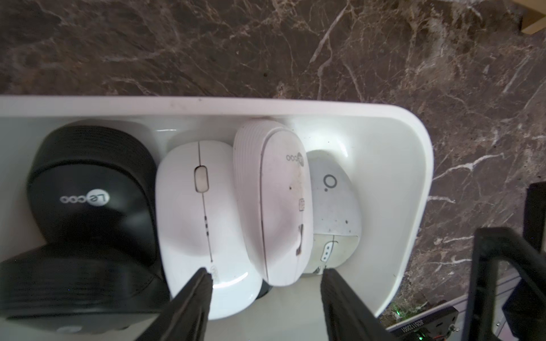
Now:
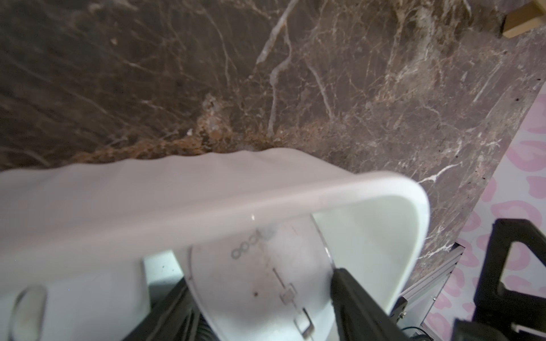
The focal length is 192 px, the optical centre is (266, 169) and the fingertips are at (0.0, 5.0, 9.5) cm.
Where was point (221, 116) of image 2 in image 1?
[286, 95]
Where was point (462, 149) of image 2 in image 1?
[500, 140]
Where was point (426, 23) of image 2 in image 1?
[437, 28]
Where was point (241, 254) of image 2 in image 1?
[290, 160]
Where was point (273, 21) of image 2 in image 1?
[321, 36]
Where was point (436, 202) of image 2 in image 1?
[478, 194]
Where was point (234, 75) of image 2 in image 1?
[296, 70]
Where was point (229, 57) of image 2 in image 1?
[293, 59]
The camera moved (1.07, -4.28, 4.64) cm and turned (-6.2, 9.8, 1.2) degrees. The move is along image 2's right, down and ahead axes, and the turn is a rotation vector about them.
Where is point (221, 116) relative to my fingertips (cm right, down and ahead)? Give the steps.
Same point in image 1: (286, 95)
Lens distortion: small, but non-square pixels can throw off triangulation
Depth ≈ 8.9 cm
Right of the camera ≈ -2.1 cm
Down from the camera ≈ -2.3 cm
Offset = (right, down, depth) − fingertips = (-2.1, -2.3, 8.9) − (0.0, 5.0, 9.5) = (-2.1, -7.3, -0.6) cm
Would the fingertips close on that exact spot? no
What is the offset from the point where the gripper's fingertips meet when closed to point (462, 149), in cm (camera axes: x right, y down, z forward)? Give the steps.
Same point in image 1: (500, 140)
Lens distortion: small
Without the rotation = (500, 140) rotated by (6.2, -9.8, -1.2) degrees = (435, 121)
Disparity in y = 121 − 149 = -28 px
Pixels from centre = 121 − 169 = -48 px
Depth = (focal length × move down − pixels from centre × move ahead) / disparity = (192 × (-4.28) − (-48) × 4.64) / (-28) = (-821.76 − (-222.72)) / (-28) = -599.04 / (-28) = 21.4 cm
Right of the camera = (x − centre x) × depth / focal length = (462 − 266) × 21.4 / 192 = 21.8 cm
Down from the camera = (y − centre y) × depth / focal length = (149 − 169) × 21.4 / 192 = -2.2 cm
Offset = (right, down, depth) − fingertips = (21.8, -2.2, 21.4) − (0.0, 5.0, 9.5) = (21.8, -7.2, 11.9) cm
Would the fingertips close on that exact spot? no
